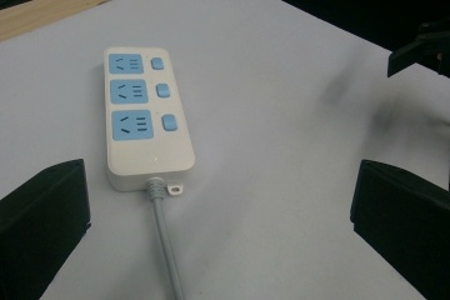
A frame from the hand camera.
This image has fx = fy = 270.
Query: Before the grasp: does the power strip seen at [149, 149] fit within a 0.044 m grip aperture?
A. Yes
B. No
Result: B. No
